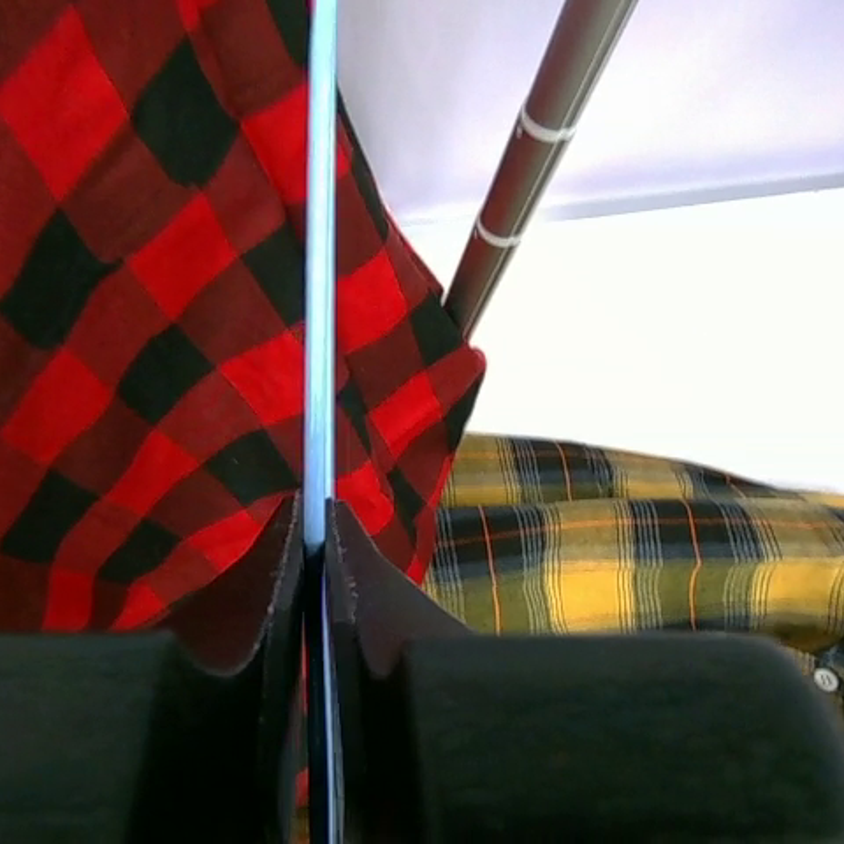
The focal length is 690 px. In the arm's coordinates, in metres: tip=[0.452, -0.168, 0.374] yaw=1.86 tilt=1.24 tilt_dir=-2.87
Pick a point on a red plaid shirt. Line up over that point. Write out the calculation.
Red plaid shirt: at (32, 203)
Where the gripper would land: (317, 517)
Offset right in the image: about -0.087 m
Offset up in the image: about 0.101 m
Image right, in the arm's axes = (cos(yaw), sin(yaw)) = (cos(1.86), sin(1.86)) = (-0.285, 0.958)
Image up, in the arm's axes = (-sin(yaw), cos(yaw)) = (-0.958, -0.285)
Move = offset right * image right + offset up * image up = -0.087 * (-0.285, 0.958) + 0.101 * (-0.958, -0.285) = (-0.072, -0.112) m
Goal = tip + move = (0.452, -0.168) + (-0.072, -0.112) = (0.380, -0.280) m
Length of the move = sqrt((-0.072)^2 + (-0.112)^2) = 0.133 m
Already lined up (within 0.02 m)? 0.133 >= 0.02, so no
